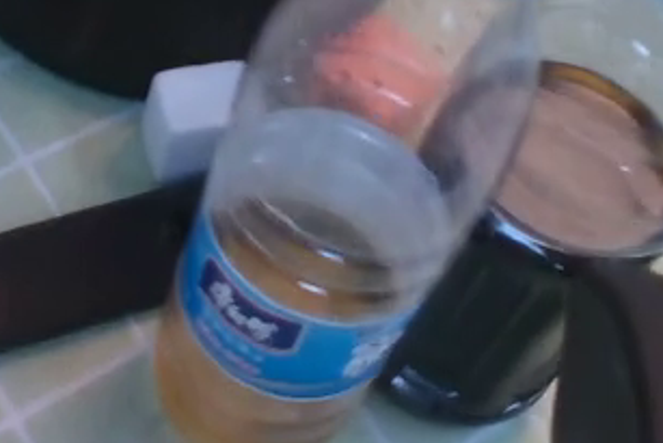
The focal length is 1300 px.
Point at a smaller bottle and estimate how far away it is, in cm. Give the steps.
Location: (325, 230)
Endpoints: (243, 85), (483, 205)
Span in pixels = √((483 - 243)² + (205 - 85)²) = 268 px
Actual span ≈ 5.9 cm
Distance from the camera = focal length × actual span / span in pixels = 1300 × 5.9 / 268 = 28.6 cm
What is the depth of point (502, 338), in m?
0.357
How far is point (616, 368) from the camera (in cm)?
9.0
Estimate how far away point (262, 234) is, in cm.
29.8
